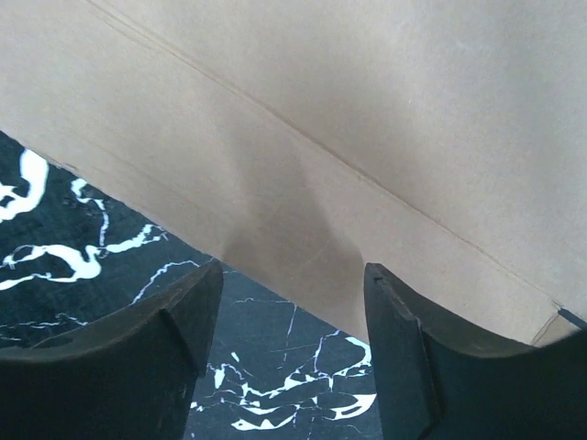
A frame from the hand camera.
1. How far off is the spot at (25, 236) from whoever took this picture?
0.188 meters
2. Estimate the distance between the camera and the spot at (95, 121).
0.165 meters
3. Determine the distance from the spot at (383, 275) to the spot at (137, 332).
0.074 meters
4. What's the camera's distance to the spot at (383, 275)?
0.124 meters
